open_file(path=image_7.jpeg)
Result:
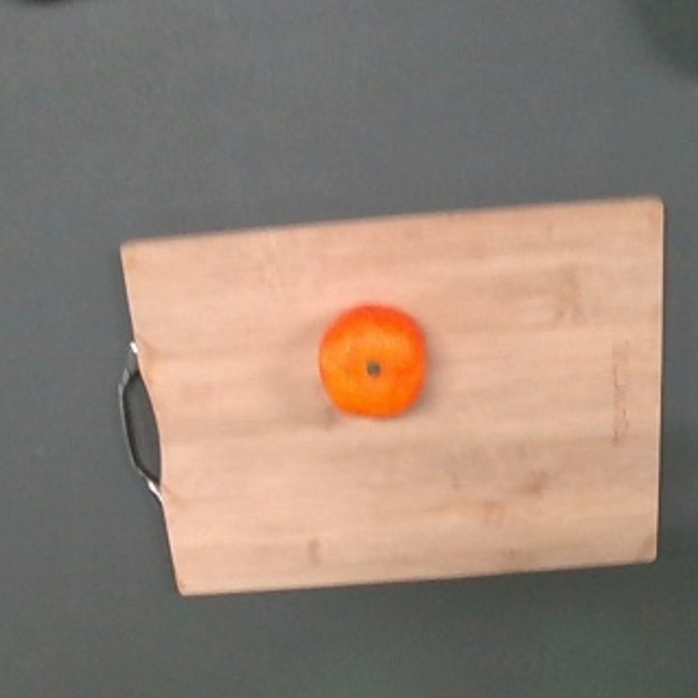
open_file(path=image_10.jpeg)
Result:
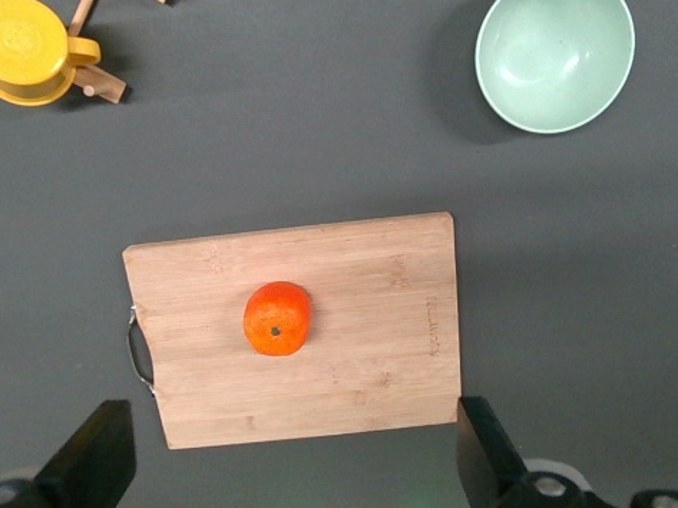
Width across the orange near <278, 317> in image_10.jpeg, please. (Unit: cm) Around 6.6cm across.
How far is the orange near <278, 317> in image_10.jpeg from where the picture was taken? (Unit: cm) About 51.7cm from the camera.
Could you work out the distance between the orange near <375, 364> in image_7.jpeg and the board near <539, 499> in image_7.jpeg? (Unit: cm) approx 16.0cm
